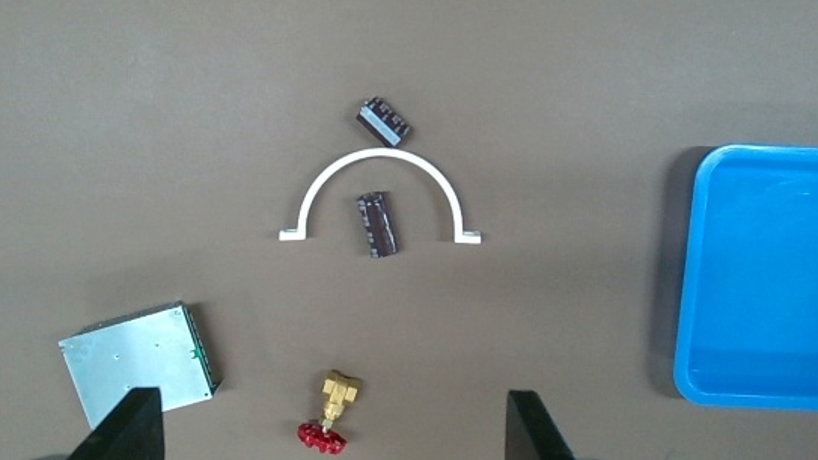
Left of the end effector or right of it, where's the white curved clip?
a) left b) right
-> b
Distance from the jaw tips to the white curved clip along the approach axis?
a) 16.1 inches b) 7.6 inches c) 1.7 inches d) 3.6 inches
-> a
